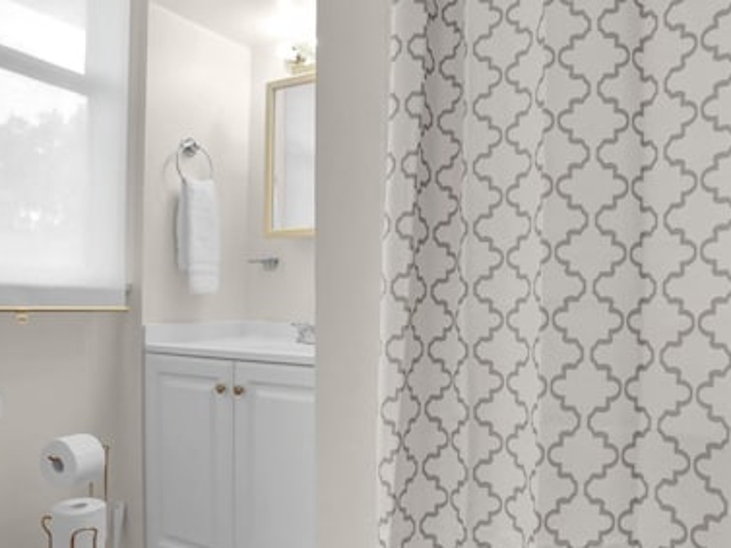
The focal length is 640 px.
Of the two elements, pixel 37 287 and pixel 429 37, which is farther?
pixel 37 287

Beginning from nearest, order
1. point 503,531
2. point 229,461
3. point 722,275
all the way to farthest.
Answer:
1. point 722,275
2. point 503,531
3. point 229,461

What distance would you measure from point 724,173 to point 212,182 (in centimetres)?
185

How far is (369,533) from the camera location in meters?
1.19

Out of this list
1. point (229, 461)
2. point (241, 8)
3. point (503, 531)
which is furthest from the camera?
point (241, 8)

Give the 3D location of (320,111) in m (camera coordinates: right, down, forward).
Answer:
(-0.08, -0.32, 1.28)

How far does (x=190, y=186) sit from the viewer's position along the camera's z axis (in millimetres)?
2271

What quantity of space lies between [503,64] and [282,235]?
59.6 inches

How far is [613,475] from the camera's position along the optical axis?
855mm

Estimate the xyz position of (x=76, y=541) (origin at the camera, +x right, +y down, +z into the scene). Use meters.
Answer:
(-0.80, 0.74, 1.81)

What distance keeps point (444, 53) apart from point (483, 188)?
0.24 metres

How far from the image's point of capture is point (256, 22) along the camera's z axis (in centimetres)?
237

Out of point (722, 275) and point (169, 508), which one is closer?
point (722, 275)

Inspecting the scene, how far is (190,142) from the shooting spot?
234 centimetres

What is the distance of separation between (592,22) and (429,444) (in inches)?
26.8

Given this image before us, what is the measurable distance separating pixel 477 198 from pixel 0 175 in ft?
4.82

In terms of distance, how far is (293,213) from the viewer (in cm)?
242

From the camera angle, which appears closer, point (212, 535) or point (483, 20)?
point (483, 20)

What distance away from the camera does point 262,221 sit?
2.52m

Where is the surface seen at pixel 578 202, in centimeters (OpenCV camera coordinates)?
(30, -10, 89)

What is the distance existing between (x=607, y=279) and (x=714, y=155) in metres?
0.21

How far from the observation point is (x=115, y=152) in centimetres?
217

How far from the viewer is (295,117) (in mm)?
2435
